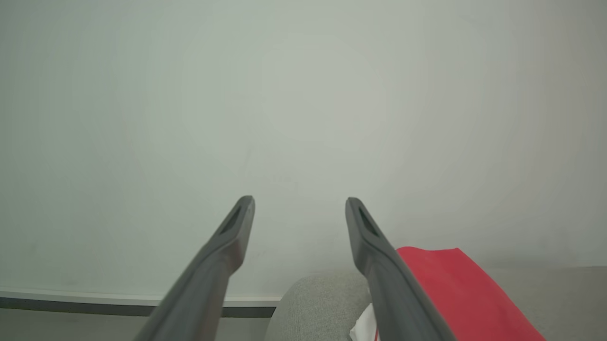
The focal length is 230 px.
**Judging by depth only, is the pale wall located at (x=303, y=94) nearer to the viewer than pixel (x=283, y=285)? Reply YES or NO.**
YES

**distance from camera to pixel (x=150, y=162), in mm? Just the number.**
506

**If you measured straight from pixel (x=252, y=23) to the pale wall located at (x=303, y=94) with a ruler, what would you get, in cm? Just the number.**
16.4

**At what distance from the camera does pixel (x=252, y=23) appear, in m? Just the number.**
0.444

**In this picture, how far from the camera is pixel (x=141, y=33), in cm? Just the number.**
42.6

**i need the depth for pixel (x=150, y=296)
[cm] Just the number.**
61.2

